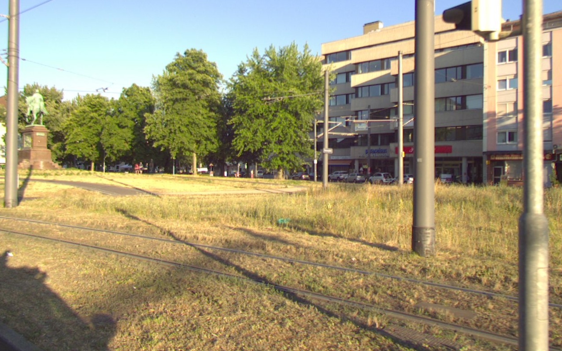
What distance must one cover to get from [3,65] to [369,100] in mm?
62047

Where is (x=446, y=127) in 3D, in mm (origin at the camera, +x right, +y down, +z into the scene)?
(22081, -6200, 60334)

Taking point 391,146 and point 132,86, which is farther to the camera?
point 132,86

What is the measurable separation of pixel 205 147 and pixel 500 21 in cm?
5703

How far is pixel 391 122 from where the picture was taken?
65069mm

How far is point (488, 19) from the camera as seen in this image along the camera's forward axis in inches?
112

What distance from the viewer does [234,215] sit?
14368mm

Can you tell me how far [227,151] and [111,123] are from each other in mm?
25634

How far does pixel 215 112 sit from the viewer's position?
185ft

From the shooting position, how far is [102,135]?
2890 inches

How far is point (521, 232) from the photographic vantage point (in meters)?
11.4

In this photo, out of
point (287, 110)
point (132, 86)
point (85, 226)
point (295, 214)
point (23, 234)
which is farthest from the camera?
point (132, 86)

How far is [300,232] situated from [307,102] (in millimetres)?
41378

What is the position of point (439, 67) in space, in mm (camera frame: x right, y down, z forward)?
(21364, -14249, 60565)

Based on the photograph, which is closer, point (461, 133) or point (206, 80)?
point (206, 80)

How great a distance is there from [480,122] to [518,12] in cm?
5974

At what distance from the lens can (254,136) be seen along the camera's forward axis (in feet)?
167

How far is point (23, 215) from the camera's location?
14400mm

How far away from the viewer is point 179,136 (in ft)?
181

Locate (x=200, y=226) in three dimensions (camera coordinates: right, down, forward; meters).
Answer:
(-2.15, 1.31, 11.91)

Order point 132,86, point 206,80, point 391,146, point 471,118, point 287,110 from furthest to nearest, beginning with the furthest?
point 132,86 → point 391,146 → point 471,118 → point 206,80 → point 287,110

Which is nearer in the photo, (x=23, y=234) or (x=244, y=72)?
(x=23, y=234)

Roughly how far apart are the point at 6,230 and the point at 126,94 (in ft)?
223
